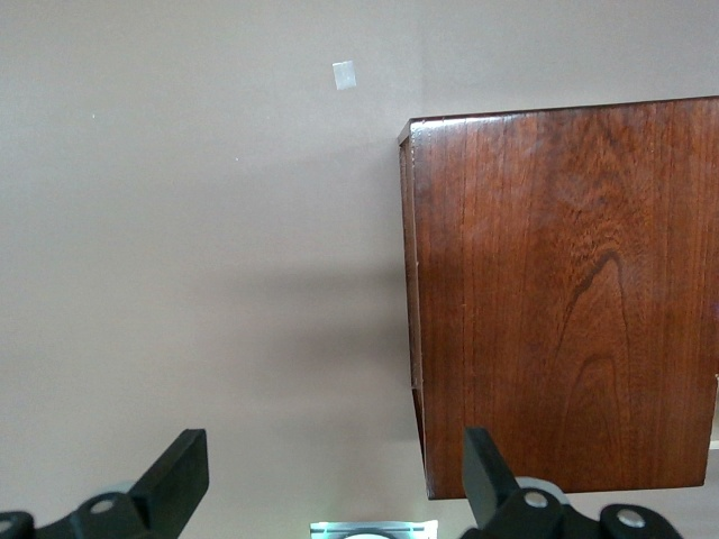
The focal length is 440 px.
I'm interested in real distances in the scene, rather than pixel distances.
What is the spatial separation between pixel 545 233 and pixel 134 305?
1.713 ft

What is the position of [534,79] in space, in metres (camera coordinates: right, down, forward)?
(0.202, -0.231, 0.510)

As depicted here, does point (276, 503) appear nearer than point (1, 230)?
No

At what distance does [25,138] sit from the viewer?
1.769 feet

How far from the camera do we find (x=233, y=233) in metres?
0.562

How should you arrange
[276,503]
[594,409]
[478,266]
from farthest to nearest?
[276,503]
[594,409]
[478,266]

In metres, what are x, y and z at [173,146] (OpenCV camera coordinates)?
(-0.235, -0.159, 0.537)

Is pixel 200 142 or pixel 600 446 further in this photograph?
pixel 200 142

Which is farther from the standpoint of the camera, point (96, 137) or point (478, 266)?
point (96, 137)

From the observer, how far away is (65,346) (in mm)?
604

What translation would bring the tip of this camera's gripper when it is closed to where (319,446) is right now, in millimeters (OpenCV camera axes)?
(-53, 189, 469)

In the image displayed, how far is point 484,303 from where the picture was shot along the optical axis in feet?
1.180

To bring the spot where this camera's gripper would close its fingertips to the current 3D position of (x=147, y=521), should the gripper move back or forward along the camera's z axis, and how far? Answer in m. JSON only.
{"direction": "back", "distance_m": 0.052}

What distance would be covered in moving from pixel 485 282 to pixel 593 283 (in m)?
0.088

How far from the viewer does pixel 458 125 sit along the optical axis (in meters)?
0.328

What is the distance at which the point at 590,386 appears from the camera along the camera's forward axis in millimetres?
376

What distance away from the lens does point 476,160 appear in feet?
1.095

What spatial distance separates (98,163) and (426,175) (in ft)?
1.442

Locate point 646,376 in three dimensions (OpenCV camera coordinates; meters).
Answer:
(0.245, 0.089, 0.373)

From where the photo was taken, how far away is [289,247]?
56.5 centimetres

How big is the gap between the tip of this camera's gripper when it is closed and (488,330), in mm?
232

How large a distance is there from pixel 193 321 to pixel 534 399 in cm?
43.8

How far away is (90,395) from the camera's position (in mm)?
622

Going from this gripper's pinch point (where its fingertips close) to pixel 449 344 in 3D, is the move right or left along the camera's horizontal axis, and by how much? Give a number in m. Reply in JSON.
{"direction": "right", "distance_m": 0.084}

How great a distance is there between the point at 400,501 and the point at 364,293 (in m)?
0.331

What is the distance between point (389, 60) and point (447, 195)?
0.257 m

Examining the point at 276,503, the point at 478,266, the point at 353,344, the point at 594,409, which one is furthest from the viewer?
the point at 276,503
